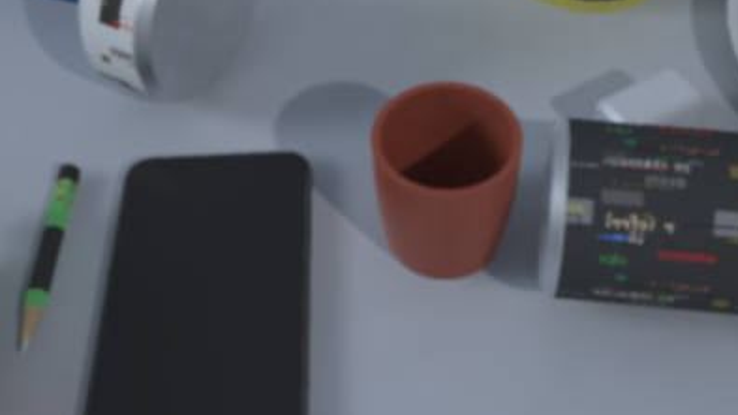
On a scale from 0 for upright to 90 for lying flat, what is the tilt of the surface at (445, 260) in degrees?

6 deg

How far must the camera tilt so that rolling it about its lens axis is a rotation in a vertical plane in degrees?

53 deg

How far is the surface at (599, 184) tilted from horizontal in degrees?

22 deg

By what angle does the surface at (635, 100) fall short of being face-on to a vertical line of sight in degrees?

1 deg

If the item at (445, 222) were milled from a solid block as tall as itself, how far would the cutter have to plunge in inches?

2.2 inches

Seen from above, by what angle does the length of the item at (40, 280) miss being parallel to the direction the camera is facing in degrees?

4 deg

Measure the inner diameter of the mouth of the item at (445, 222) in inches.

1.9 inches

